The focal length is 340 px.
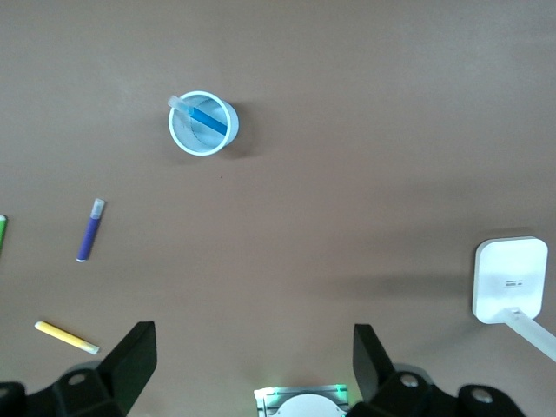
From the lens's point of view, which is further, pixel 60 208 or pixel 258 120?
pixel 60 208

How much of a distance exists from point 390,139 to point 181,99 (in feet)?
1.12

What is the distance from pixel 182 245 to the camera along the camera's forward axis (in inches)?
24.94

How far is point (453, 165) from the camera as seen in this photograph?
577 millimetres

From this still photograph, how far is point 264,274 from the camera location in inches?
25.28

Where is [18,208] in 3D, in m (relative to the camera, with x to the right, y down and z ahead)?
(-0.493, -0.002, 0.627)

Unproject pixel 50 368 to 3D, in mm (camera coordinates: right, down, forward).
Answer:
(-495, 343, 719)

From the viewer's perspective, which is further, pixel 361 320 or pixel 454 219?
pixel 361 320

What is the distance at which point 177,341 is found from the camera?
689 mm

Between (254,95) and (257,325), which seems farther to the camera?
(257,325)

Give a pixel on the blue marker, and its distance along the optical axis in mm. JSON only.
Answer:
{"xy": [207, 120], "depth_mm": 509}

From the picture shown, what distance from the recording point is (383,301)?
648 millimetres

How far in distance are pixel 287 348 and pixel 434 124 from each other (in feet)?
1.66

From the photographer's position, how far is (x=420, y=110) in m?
0.56

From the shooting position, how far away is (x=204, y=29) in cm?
53.6

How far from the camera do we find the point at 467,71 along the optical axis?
538 millimetres

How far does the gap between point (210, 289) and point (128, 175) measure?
10.38 inches

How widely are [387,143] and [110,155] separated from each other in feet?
1.59
